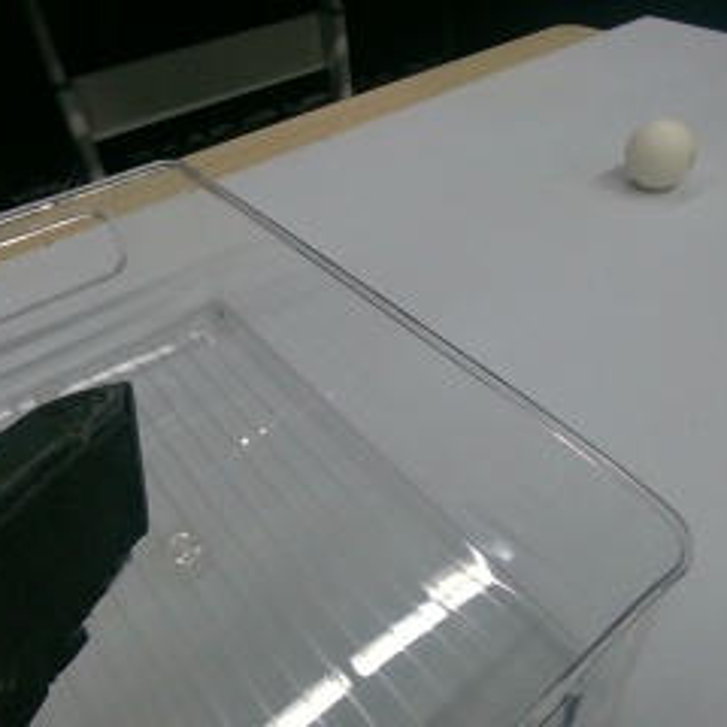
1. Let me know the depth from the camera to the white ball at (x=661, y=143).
About 37.5 cm
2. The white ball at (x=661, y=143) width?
About 3.9 cm
